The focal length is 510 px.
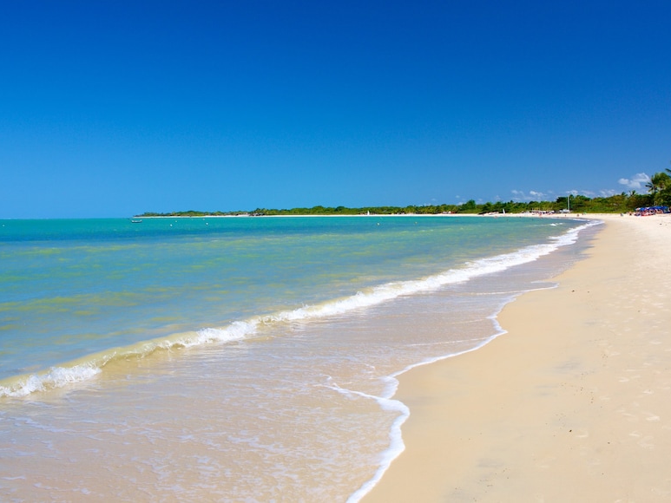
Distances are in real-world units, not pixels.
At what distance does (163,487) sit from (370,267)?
16.1 metres

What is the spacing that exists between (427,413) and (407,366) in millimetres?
1660

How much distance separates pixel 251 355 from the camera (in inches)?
298

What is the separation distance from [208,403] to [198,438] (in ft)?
2.95

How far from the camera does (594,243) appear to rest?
29.4 meters

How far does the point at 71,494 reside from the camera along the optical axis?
375cm

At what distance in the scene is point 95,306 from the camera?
12126 mm

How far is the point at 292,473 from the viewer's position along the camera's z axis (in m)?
3.88

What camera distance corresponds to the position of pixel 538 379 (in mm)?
5755

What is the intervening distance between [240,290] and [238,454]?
393 inches

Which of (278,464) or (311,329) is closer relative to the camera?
(278,464)

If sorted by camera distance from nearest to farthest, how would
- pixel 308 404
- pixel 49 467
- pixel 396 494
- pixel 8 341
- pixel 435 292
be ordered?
1. pixel 396 494
2. pixel 49 467
3. pixel 308 404
4. pixel 8 341
5. pixel 435 292

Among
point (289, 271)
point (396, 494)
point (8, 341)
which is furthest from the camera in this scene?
point (289, 271)

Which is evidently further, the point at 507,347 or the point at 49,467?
the point at 507,347

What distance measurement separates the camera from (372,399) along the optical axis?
547cm

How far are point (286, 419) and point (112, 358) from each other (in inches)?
143

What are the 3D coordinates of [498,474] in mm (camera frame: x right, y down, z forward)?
(1186, 1622, 3620)

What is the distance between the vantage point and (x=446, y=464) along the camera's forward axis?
12.7ft

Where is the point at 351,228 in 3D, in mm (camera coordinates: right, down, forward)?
(2585, -3469, 76918)

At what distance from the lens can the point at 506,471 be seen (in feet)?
12.0

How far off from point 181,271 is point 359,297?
9.67m

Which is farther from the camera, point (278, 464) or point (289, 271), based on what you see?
point (289, 271)

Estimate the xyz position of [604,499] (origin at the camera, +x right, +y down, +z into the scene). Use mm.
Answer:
(1732, 1600, 3170)
